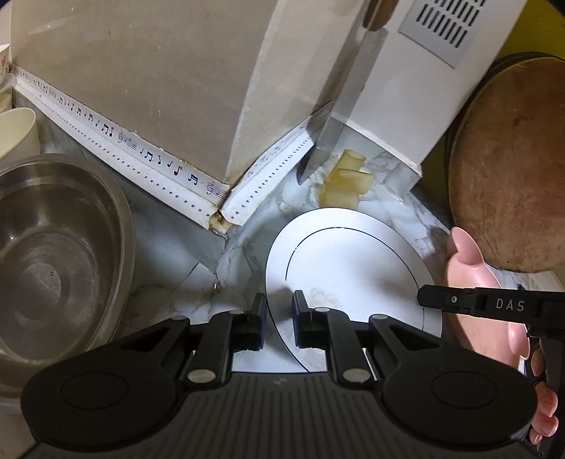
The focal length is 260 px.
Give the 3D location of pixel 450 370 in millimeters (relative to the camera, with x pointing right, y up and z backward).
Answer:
(46, -37, -53)

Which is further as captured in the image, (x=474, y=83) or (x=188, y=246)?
(x=474, y=83)

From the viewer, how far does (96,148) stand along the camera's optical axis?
165 mm

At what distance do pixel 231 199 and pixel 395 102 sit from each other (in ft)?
0.83

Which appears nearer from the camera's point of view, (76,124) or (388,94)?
(76,124)

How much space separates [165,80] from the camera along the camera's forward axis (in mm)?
120

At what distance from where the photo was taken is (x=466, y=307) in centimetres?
16.7

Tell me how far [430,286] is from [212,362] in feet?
0.62

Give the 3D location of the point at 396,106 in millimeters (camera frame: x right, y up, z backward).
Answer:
(148, 164, -283)

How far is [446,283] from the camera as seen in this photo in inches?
9.52

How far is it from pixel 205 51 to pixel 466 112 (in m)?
0.30

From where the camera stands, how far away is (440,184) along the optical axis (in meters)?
0.37

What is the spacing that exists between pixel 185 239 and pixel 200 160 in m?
0.06

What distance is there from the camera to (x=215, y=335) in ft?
0.27

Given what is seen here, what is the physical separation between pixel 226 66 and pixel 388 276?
0.624 feet

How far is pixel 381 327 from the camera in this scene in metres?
0.09

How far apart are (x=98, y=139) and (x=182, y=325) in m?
0.18

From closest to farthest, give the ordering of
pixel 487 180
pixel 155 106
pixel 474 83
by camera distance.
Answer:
pixel 155 106, pixel 474 83, pixel 487 180

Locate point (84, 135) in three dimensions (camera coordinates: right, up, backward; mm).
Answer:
(-166, 85, -168)

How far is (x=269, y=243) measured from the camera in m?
0.24

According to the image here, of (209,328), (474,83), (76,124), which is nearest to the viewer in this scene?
(209,328)

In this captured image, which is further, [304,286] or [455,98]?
[455,98]

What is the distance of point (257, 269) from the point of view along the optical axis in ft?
0.71
